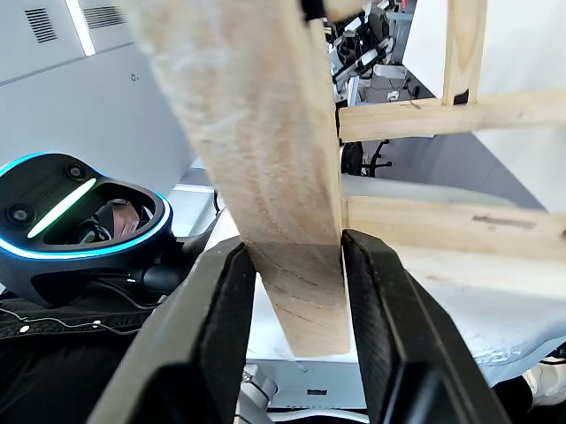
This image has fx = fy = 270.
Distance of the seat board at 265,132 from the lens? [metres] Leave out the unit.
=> 0.062
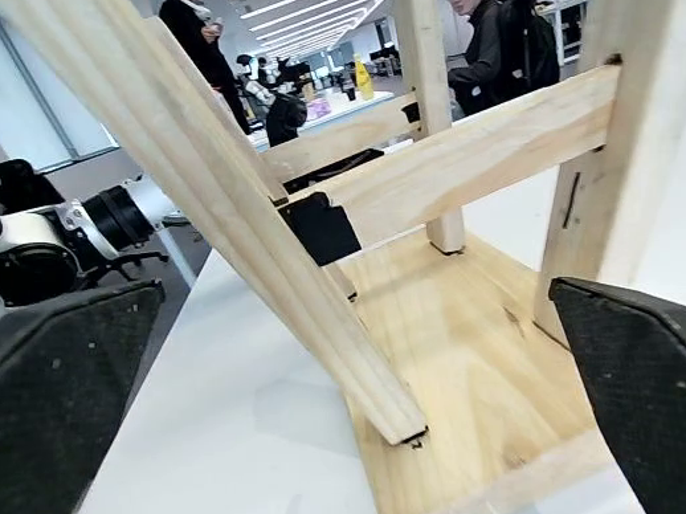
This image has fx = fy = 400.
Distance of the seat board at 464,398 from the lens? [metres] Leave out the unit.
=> 0.211
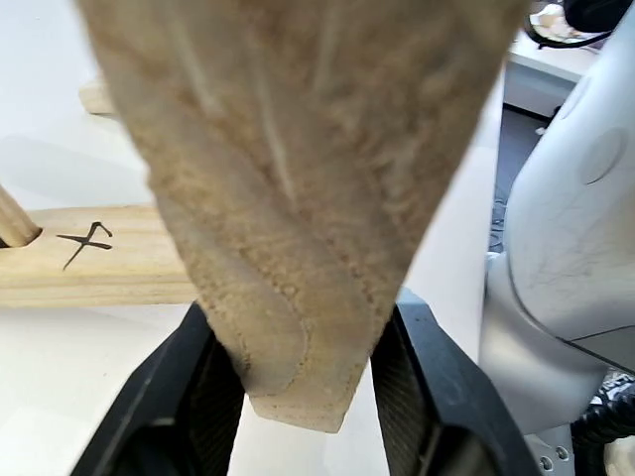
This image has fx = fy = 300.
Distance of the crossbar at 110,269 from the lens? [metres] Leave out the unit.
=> 0.123
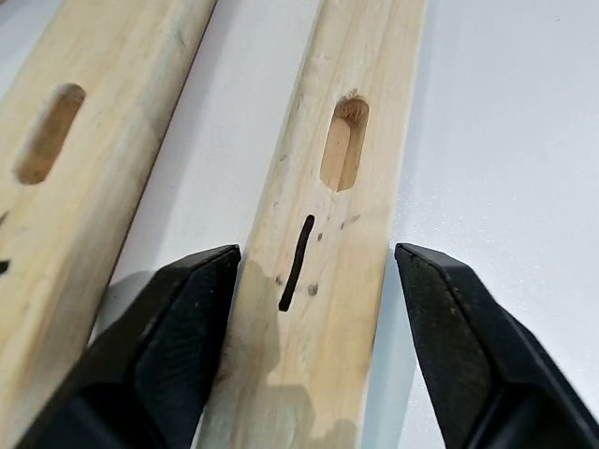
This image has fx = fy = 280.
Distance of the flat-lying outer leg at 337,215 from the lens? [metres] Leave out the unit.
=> 0.092
